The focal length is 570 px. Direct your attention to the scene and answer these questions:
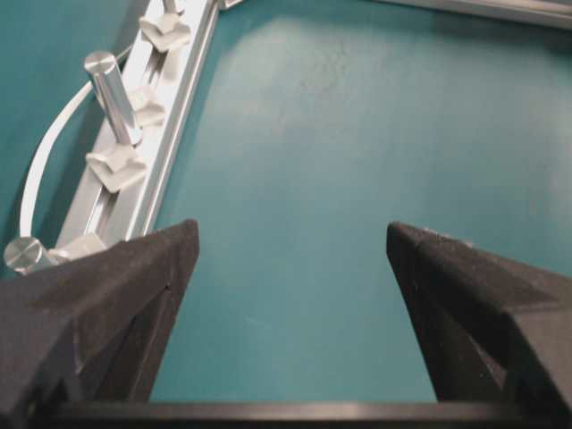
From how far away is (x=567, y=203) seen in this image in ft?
0.929

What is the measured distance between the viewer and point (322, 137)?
0.299 m

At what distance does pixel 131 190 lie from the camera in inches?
9.81

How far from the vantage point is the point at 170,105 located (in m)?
0.271

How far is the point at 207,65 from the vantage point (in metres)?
0.319

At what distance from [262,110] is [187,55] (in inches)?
1.92

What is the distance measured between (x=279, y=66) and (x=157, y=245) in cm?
20.8

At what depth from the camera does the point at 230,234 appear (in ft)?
0.898

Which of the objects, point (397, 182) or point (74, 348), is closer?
point (74, 348)

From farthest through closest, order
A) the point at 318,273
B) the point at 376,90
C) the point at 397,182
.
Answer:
the point at 376,90 > the point at 397,182 > the point at 318,273

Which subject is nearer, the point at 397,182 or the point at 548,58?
the point at 397,182

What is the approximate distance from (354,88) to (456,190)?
0.079 meters

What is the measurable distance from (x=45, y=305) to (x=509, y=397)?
77mm

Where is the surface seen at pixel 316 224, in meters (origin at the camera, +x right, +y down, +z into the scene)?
(0.020, 0.007, 0.276)

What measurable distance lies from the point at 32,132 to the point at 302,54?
0.153 metres

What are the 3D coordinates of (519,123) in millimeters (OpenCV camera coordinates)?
(131, -47, 304)

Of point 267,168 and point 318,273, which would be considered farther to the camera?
point 267,168

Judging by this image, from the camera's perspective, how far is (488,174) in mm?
290

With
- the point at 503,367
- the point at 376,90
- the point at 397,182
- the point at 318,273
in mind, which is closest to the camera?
the point at 503,367

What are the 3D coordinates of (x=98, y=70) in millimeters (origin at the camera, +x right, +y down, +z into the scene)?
(-67, -54, 216)

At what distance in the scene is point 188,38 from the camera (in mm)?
287

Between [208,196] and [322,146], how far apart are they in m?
0.065

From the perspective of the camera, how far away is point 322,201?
0.282 m
